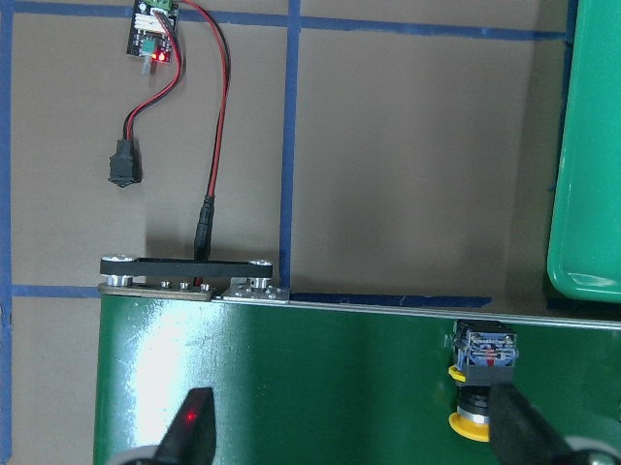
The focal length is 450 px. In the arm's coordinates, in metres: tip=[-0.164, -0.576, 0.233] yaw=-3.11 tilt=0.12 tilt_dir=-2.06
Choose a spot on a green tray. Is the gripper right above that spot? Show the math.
Green tray: at (585, 239)
Going straight down, the gripper lands at: (319, 312)
Error right in the picture ≈ 0.244 m
Error up in the picture ≈ 0.044 m
Picture right, in the arm's axes = (cos(yaw), sin(yaw)) = (cos(-3.11), sin(-3.11)) = (-1.000, -0.032)
Picture up, in the arm's axes = (-sin(yaw), cos(yaw)) = (0.032, -1.000)
Move = error right * picture right + error up * picture up = 0.244 * (-1.000, -0.032) + 0.044 * (0.032, -1.000) = (-0.243, -0.052) m
New position = tip + move = (-0.164, -0.576) + (-0.243, -0.052) = (-0.407, -0.628) m
Length of the move = sqrt((-0.243)^2 + (-0.052)^2) = 0.249 m
Lined up (within 0.02 m)? 0.249 >= 0.02, so no
